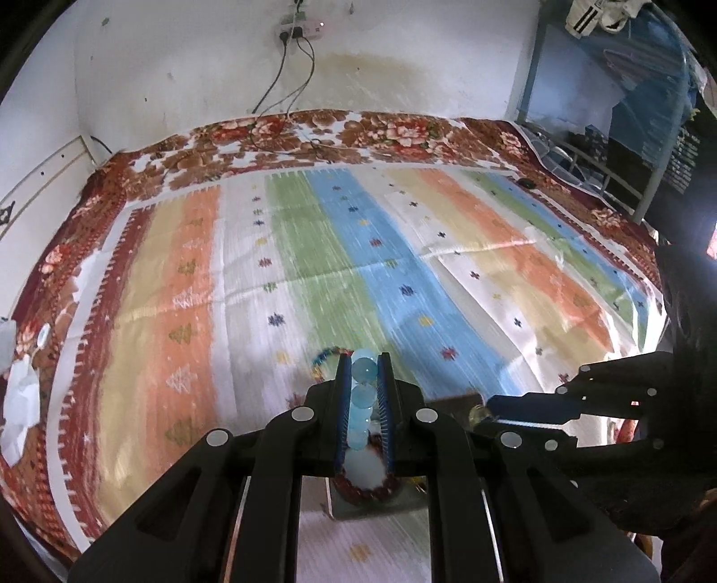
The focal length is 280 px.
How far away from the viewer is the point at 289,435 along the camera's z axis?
0.069m

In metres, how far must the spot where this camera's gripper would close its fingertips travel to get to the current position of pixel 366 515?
0.126

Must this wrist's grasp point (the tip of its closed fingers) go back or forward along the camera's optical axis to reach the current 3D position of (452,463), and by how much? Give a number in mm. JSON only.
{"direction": "back", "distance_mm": 72}

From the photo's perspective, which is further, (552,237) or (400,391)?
(552,237)

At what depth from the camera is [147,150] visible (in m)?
0.699

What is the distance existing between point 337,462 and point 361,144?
38.88 inches

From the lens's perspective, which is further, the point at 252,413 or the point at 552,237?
the point at 552,237

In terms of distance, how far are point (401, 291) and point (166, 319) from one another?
347 mm

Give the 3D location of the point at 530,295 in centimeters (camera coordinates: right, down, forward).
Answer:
(29.6, -0.1, 42.3)

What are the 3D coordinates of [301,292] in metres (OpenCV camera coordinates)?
(-0.087, -0.005, 0.381)

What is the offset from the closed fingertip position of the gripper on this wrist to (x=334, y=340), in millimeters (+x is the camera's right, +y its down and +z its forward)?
(-35, 20, 205)

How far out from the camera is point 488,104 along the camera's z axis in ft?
3.495

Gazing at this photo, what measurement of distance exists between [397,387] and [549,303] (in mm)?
448

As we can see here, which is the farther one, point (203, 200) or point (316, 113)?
point (316, 113)

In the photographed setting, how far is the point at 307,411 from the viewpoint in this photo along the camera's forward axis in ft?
0.261

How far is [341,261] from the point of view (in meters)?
0.435

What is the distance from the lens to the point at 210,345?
0.989 ft

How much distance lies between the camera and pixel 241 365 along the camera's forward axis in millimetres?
291

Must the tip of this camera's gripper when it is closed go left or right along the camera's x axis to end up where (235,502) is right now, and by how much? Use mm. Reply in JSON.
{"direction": "left", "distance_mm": 35}

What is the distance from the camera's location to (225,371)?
28.1 cm

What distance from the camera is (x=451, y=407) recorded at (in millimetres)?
221

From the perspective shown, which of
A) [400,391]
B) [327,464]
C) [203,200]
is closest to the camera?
[327,464]

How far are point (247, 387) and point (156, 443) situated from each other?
0.427 ft

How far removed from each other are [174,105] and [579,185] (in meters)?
1.781

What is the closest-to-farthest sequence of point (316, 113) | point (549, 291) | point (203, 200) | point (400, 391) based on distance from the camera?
1. point (400, 391)
2. point (549, 291)
3. point (203, 200)
4. point (316, 113)

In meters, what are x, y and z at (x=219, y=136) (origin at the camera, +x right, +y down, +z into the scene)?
(-0.534, -0.590, 0.793)

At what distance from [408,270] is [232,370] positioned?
0.972 feet
